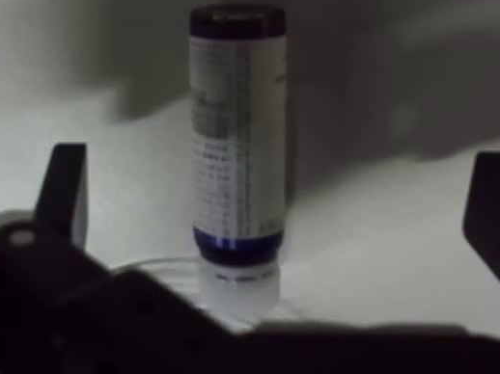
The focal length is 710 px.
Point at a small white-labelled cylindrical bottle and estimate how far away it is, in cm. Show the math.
Position in the image: (240, 137)
Edge pixels: (237, 5), (241, 280)
Span in pixels = √((241 − 237)² + (280 − 5)²) = 275 px
Physical span ≈ 7.4 cm
Depth = focal length × physical span / span in pixels = 710 × 7.4 / 275 = 19.1 cm
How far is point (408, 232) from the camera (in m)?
0.20
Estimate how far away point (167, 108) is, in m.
0.19
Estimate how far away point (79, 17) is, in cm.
19.0
